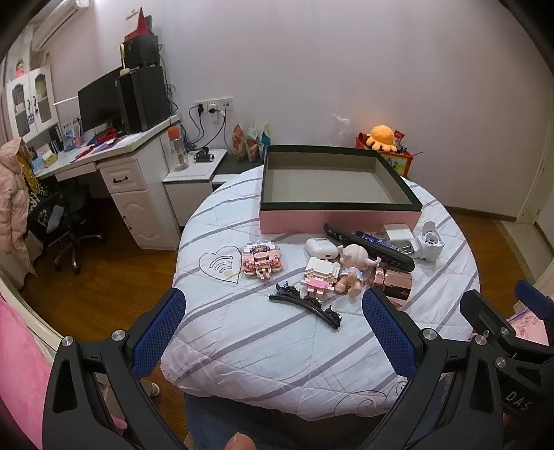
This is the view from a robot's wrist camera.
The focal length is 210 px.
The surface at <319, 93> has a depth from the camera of 1043 mm.
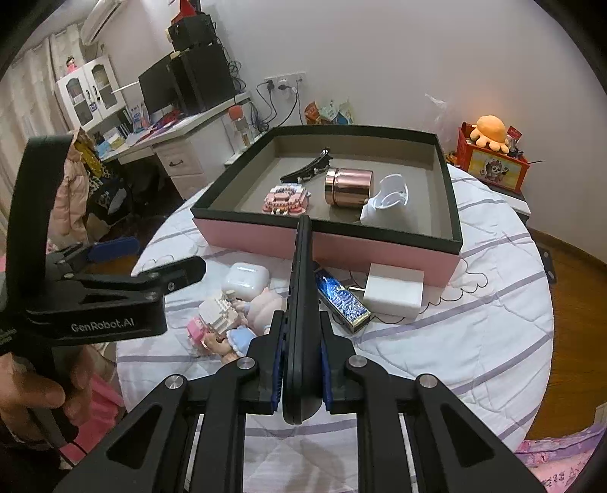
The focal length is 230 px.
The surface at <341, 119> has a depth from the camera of 919 mm.
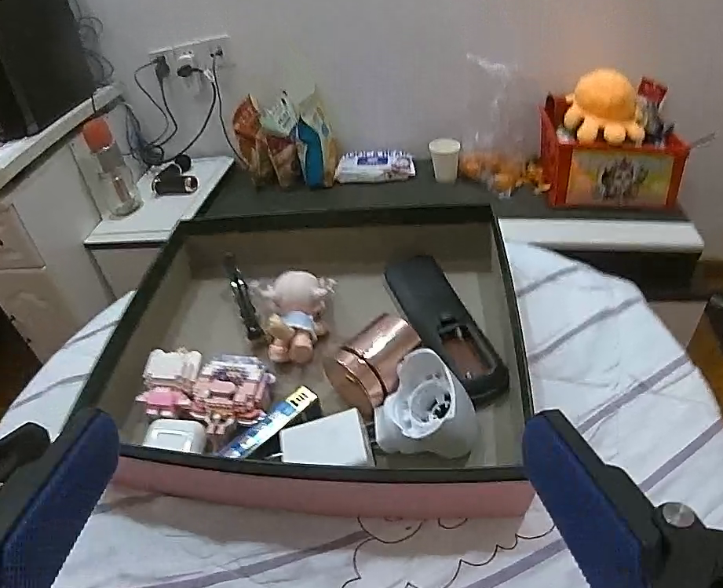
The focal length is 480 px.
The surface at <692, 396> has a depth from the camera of 280 mm.
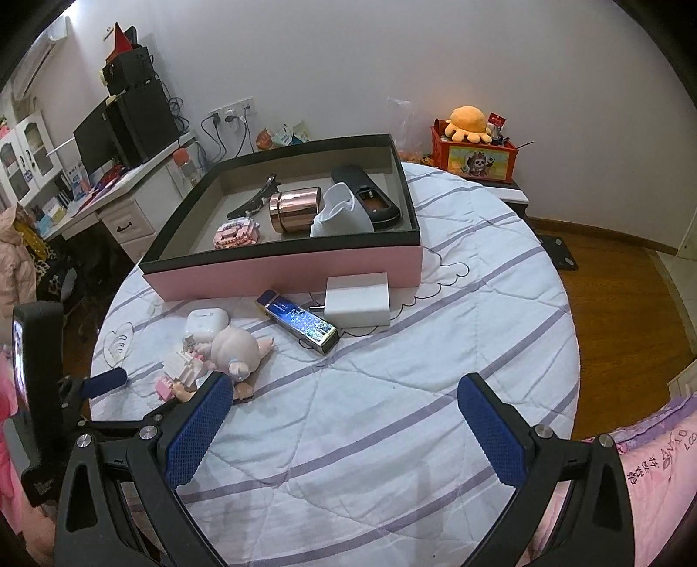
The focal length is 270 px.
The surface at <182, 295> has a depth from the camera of 254 mm.
